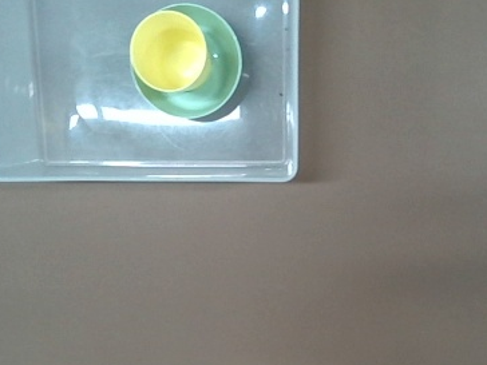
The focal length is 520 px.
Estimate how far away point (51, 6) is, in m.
0.59
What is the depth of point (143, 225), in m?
0.63
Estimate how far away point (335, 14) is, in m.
0.58
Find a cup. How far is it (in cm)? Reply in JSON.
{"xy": [170, 56], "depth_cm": 54.1}
